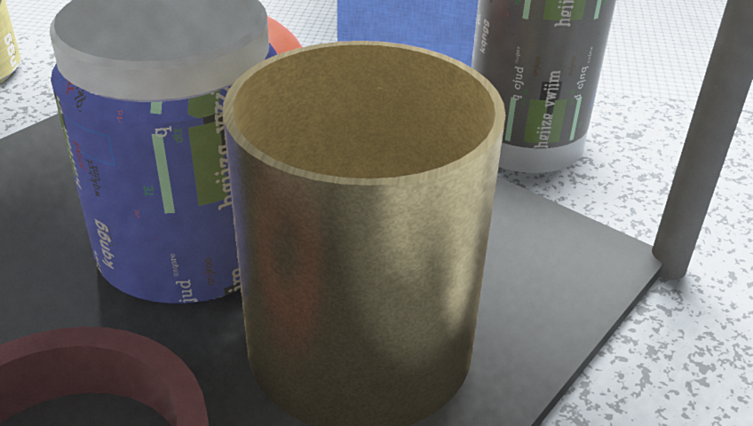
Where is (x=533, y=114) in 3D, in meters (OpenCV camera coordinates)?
(0.077, -0.048, 0.400)

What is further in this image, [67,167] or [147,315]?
[67,167]

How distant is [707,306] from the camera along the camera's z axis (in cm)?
34.5

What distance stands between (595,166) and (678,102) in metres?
0.09

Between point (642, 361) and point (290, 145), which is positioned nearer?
point (290, 145)

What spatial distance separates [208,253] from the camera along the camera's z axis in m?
0.31

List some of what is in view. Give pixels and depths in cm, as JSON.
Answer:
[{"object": "mug", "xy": [361, 249], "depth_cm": 22.9}]

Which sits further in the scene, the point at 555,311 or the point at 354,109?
the point at 555,311

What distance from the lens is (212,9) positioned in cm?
29.4

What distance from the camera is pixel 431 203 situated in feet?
0.74

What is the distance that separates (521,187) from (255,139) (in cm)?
16.5

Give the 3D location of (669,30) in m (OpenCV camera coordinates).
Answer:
(0.809, -0.503, 2.253)

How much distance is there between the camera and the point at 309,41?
7.044ft

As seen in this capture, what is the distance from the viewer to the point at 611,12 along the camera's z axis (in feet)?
1.25

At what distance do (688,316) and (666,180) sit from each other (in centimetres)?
10.0

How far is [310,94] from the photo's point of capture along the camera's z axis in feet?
0.94

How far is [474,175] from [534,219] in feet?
0.50

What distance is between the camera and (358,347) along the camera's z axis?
0.25 metres
